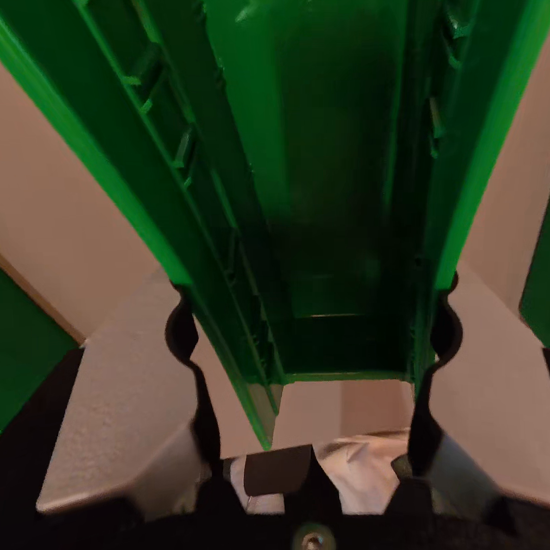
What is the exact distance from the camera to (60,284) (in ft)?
1.010

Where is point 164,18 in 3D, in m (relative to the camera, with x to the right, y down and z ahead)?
(-0.030, -0.073, 0.115)

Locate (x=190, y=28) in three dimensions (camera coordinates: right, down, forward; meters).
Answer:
(-0.026, -0.081, 0.132)

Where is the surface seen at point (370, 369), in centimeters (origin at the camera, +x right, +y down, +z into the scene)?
(6.0, 5.9, 22.1)

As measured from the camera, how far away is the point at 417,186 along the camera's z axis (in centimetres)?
12.9

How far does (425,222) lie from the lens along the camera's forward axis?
0.394ft

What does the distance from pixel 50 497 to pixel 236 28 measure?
155 millimetres

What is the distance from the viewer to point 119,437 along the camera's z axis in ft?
0.231

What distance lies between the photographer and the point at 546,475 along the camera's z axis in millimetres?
56

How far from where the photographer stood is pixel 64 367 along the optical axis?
0.287 feet

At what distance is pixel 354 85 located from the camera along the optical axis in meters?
0.155

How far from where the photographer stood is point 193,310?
125mm

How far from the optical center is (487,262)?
0.298 meters
